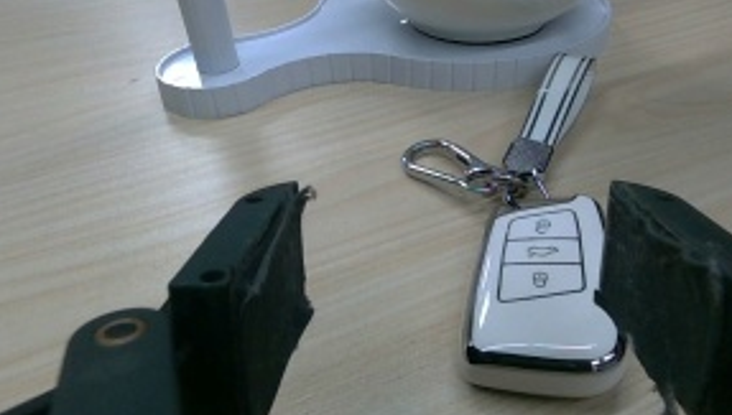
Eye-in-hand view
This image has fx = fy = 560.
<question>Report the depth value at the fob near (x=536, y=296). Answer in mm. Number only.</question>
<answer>144</answer>
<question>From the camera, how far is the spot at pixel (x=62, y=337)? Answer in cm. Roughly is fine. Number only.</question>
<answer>17</answer>
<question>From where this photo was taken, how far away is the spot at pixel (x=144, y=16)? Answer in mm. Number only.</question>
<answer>367</answer>
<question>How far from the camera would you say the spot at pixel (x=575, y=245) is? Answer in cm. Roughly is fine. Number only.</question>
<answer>15</answer>
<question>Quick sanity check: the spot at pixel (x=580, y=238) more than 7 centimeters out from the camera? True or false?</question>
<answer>true</answer>
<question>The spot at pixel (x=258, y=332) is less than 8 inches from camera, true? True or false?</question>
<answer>true</answer>
